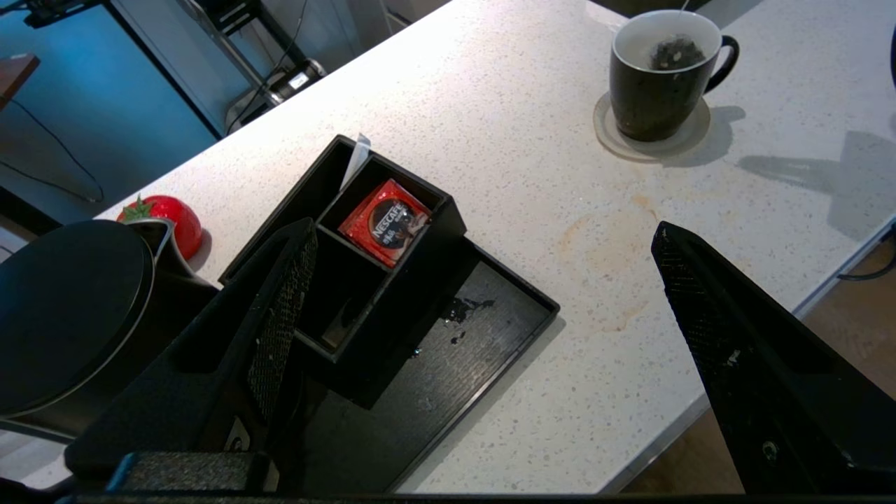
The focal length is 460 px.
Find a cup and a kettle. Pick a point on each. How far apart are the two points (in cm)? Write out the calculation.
Cup: pixel (654, 99), depth ≈ 40.3 cm
Kettle: pixel (64, 316), depth ≈ 25.1 cm
Gap in the image plane ≈ 43.3 cm
Depth gap = 40.3 − 25.1 = 15.2 cm
Distance = √(gap in the image plane² + depth gap²) = √(43.3² + 15.2²) = 45.9 cm
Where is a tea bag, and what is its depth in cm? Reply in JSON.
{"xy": [674, 50], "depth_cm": 40.2}
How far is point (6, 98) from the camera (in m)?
0.905
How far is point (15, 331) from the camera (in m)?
0.250
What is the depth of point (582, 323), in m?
0.384
